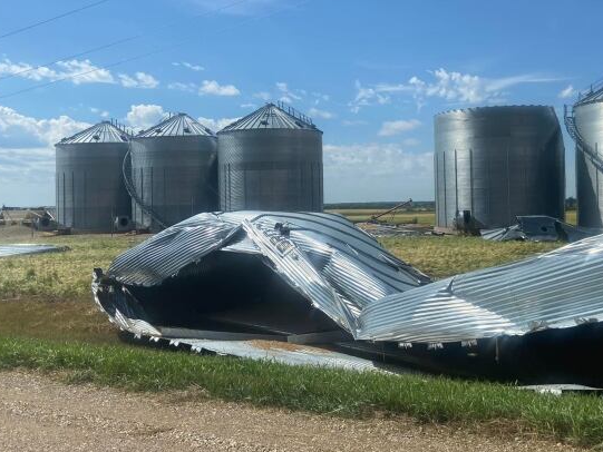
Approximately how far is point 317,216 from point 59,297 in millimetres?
6135

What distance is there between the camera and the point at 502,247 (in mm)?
31081

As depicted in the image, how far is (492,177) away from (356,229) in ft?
91.0

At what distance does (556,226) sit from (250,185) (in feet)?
65.2

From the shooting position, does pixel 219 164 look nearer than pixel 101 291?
No

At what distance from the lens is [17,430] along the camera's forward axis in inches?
267

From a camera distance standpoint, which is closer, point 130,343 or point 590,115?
point 130,343

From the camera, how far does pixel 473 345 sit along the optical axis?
9.35m

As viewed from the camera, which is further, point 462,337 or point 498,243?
point 498,243

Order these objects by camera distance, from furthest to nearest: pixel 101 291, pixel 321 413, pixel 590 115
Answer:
pixel 590 115, pixel 101 291, pixel 321 413

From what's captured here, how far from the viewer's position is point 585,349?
1029cm

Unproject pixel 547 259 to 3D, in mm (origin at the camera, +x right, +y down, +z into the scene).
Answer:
(3260, 452, 10291)

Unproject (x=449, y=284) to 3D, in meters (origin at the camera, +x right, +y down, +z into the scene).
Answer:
(2.06, 0.81, 10.90)

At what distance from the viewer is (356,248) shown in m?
15.5

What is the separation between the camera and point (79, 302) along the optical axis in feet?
57.2

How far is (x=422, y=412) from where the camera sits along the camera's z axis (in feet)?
21.7

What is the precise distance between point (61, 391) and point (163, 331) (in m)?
4.74

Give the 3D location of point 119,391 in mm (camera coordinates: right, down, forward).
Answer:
(-1824, 1665, 8124)

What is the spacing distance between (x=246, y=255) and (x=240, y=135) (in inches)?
1402

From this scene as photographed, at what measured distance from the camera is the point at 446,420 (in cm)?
656

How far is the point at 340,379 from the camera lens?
7.91 meters

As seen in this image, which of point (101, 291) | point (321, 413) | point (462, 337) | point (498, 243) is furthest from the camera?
point (498, 243)

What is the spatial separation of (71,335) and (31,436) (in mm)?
7579
